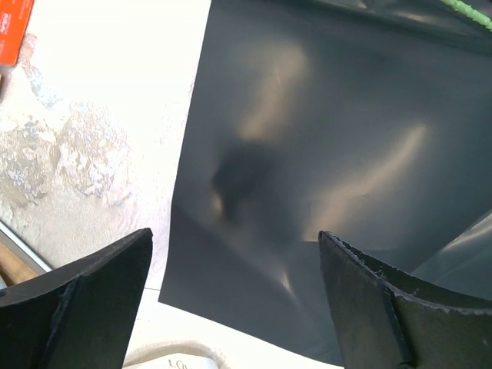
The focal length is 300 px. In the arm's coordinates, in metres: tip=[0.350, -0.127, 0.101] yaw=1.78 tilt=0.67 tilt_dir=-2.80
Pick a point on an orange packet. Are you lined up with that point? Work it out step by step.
Orange packet: at (19, 17)
Where the gripper would land, going straight down: (249, 198)
Gap right in the picture ≈ -0.160 m
Gap up in the picture ≈ 0.128 m
Picture right, in the arm's axes = (cos(yaw), sin(yaw)) = (cos(1.78), sin(1.78)) = (-0.208, 0.978)
Picture up, in the arm's axes = (-sin(yaw), cos(yaw)) = (-0.978, -0.208)
Move = gap right × picture right + gap up × picture up = -0.160 × (-0.208, 0.978) + 0.128 × (-0.978, -0.208) = (-0.092, -0.183) m
Target = tip + move = (0.350, -0.127) + (-0.092, -0.183) = (0.258, -0.310) m
Length of the move = √((-0.092)² + (-0.183)²) = 0.205 m
Lined up (within 0.02 m)? 0.205 ≥ 0.02, so no
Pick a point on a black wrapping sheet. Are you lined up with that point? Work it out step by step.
Black wrapping sheet: at (340, 121)
Where the gripper would land, going straight down: (249, 198)
Gap right in the picture ≈ 0.066 m
Gap up in the picture ≈ 0.060 m
Picture right, in the arm's axes = (cos(yaw), sin(yaw)) = (cos(1.78), sin(1.78)) = (-0.208, 0.978)
Picture up, in the arm's axes = (-sin(yaw), cos(yaw)) = (-0.978, -0.208)
Move = gap right × picture right + gap up × picture up = 0.066 × (-0.208, 0.978) + 0.060 × (-0.978, -0.208) = (-0.072, 0.052) m
Target = tip + move = (0.350, -0.127) + (-0.072, 0.052) = (0.278, -0.075) m
Length of the move = √((-0.072)² + 0.052²) = 0.089 m
Lined up (within 0.02 m)? 0.089 ≥ 0.02, so no
